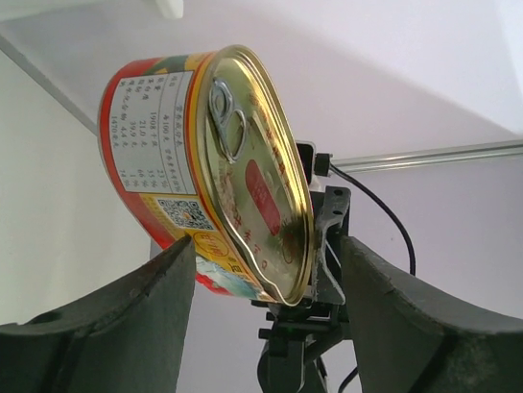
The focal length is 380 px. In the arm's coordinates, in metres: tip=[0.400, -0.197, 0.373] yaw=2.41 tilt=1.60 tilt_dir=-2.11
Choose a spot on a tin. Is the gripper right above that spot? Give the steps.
Tin: pixel (198, 147)
Going straight down, the gripper lands at: (240, 248)
Error right in the image ≈ -0.047 m
Error up in the image ≈ 0.003 m
Image right, in the arm's axes = (cos(yaw), sin(yaw)) = (cos(2.41), sin(2.41)) = (-0.744, 0.668)
Image up, in the arm's axes = (-sin(yaw), cos(yaw)) = (-0.668, -0.744)
Move = error right × image right + error up × image up = -0.047 × (-0.744, 0.668) + 0.003 × (-0.668, -0.744) = (0.033, -0.034) m
New position = tip + move = (0.400, -0.197) + (0.033, -0.034) = (0.433, -0.231) m
Length of the move = √(0.033² + (-0.034)²) = 0.047 m
Lined up (within 0.02 m)? 0.047 ≥ 0.02, so no
